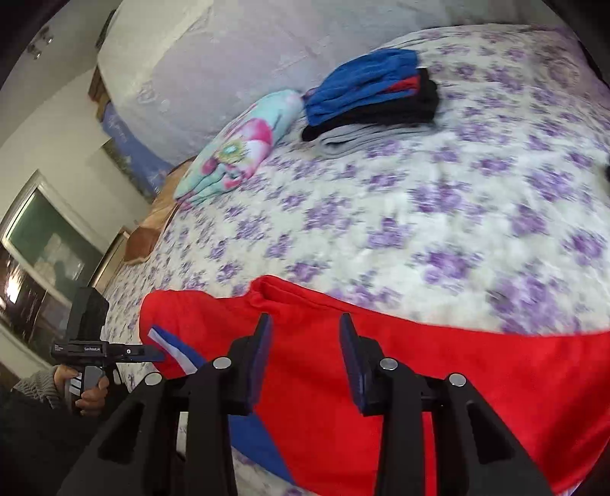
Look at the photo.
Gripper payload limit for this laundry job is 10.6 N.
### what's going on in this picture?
Two black gripper fingers are over a red cloth item spread on a bed with folded fabrics further back, while someone at the left holds a similar black device.

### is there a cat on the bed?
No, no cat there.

### I need the actual distance from the spot at x=373, y=243 to the folded turquoise blanket located at x=236, y=145, not the on-screen one.
19 in

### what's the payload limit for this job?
The payload limit is 10.6 N.

### What distance separates the spot at x=440, y=322 from the camera?
6 in

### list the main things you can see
A purple-and-white floral bedspread, a red cloth item with blue and white parts, a stack of folded clothes, a turquoise blanket with a pink flower, black gripper fingers, and a hand holding a black device.

### Of the spot at x=307, y=195 and the spot at x=319, y=240, which lies nearer to the camera?
the spot at x=319, y=240

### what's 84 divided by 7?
It's 12.

### Assess if the spot at x=392, y=299 is at a larger distance from the camera than the folded turquoise blanket located at x=236, y=145. Yes or no?
no

